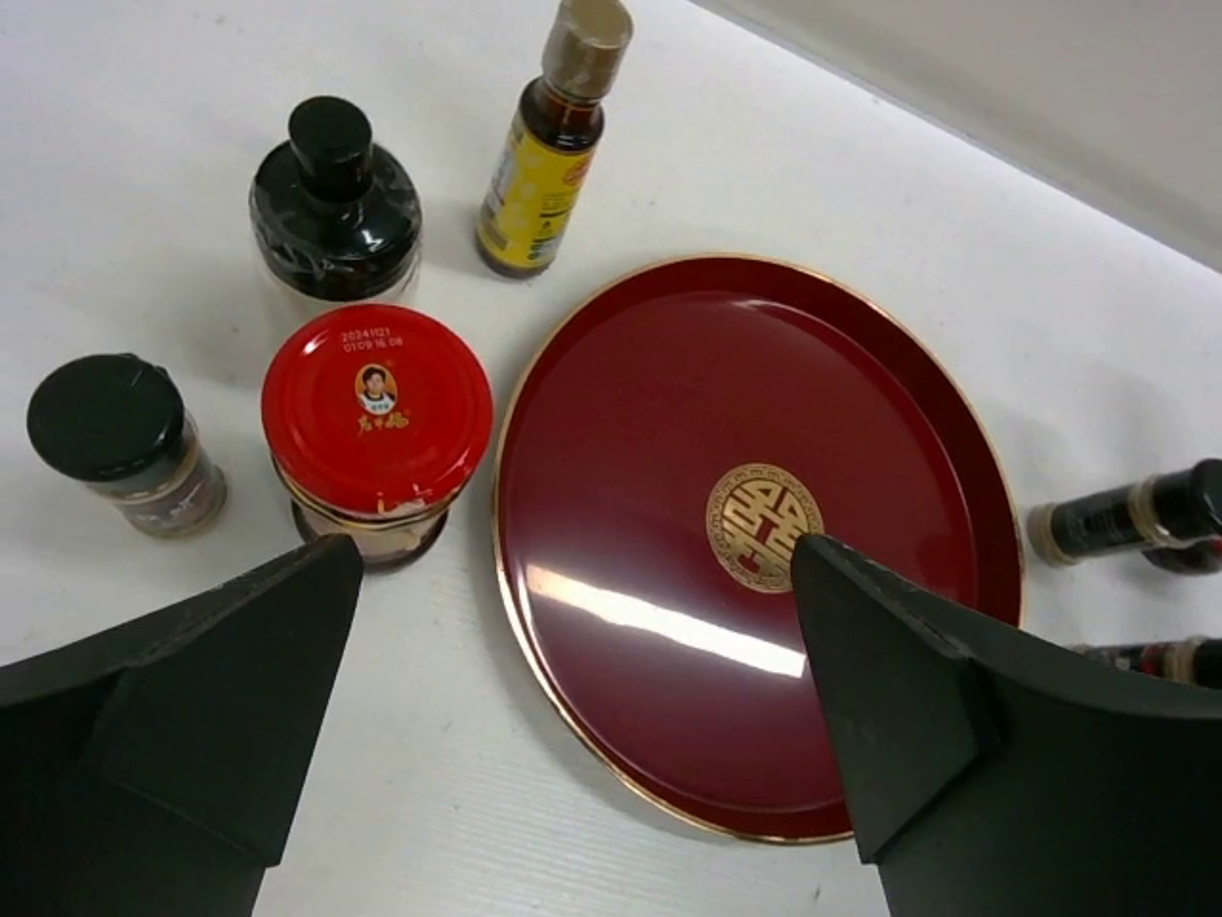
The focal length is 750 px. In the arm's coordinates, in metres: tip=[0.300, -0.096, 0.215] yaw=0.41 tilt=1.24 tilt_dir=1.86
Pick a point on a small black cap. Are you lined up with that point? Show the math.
Small black cap: at (107, 415)
Where the gripper would land if lowered straight down: (433, 651)
Offset right in the picture ≈ -0.115 m
Offset up in the picture ≈ 0.054 m
Picture right, in the arm's axes = (cos(yaw), sin(yaw)) = (cos(0.41), sin(0.41)) = (0.917, 0.399)
Picture up, in the arm's axes = (-sin(yaw), cos(yaw)) = (-0.399, 0.917)
Move = offset right · picture right + offset up · picture up = -0.115 · (0.917, 0.399) + 0.054 · (-0.399, 0.917) = (-0.127, 0.004) m
Target = tip + move = (0.300, -0.096) + (-0.127, 0.004) = (0.173, -0.092) m
Distance to move = √((-0.127)² + 0.004²) = 0.127 m
Lined up (within 0.02 m)? 0.127 ≥ 0.02, so no
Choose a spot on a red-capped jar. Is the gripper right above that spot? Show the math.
Red-capped jar: at (375, 392)
Where the gripper would land if lowered straight down: (433, 651)
Offset right in the picture ≈ -0.039 m
Offset up in the picture ≈ 0.057 m
Picture right, in the arm's axes = (cos(yaw), sin(yaw)) = (cos(0.41), sin(0.41)) = (0.917, 0.399)
Picture up, in the arm's axes = (-sin(yaw), cos(yaw)) = (-0.399, 0.917)
Move = offset right · picture right + offset up · picture up = -0.039 · (0.917, 0.399) + 0.057 · (-0.399, 0.917) = (-0.059, 0.037) m
Target = tip + move = (0.300, -0.096) + (-0.059, 0.037) = (0.241, -0.059) m
Distance to move = √((-0.059)² + 0.037²) = 0.070 m
Lined up (within 0.02 m)? 0.070 ≥ 0.02, so no
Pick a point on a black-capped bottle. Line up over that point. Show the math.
Black-capped bottle: at (337, 220)
Where the gripper would land if lowered straight down: (433, 651)
Offset right in the picture ≈ -0.058 m
Offset up in the picture ≈ 0.129 m
Picture right, in the arm's axes = (cos(yaw), sin(yaw)) = (cos(0.41), sin(0.41)) = (0.917, 0.399)
Picture up, in the arm's axes = (-sin(yaw), cos(yaw)) = (-0.399, 0.917)
Move = offset right · picture right + offset up · picture up = -0.058 · (0.917, 0.399) + 0.129 · (-0.399, 0.917) = (-0.105, 0.095) m
Target = tip + move = (0.300, -0.096) + (-0.105, 0.095) = (0.195, -0.001) m
Distance to move = √((-0.105)² + 0.095²) = 0.142 m
Lined up before the move (within 0.02 m)? 0.142 ≥ 0.02, so no
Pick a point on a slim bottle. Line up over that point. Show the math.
Slim bottle: at (558, 123)
Where the gripper would land if lowered straight down: (433, 651)
Offset right in the picture ≈ 0.020 m
Offset up in the picture ≈ 0.195 m
Picture right, in the arm's axes = (cos(yaw), sin(yaw)) = (cos(0.41), sin(0.41)) = (0.917, 0.399)
Picture up, in the arm's axes = (-sin(yaw), cos(yaw)) = (-0.399, 0.917)
Move = offset right · picture right + offset up · picture up = 0.020 · (0.917, 0.399) + 0.195 · (-0.399, 0.917) = (-0.059, 0.187) m
Target = tip + move = (0.300, -0.096) + (-0.059, 0.187) = (0.241, 0.091) m
Distance to move = √((-0.059)² + 0.187²) = 0.196 m
Lined up before the move (within 0.02 m)? 0.196 ≥ 0.02, so no
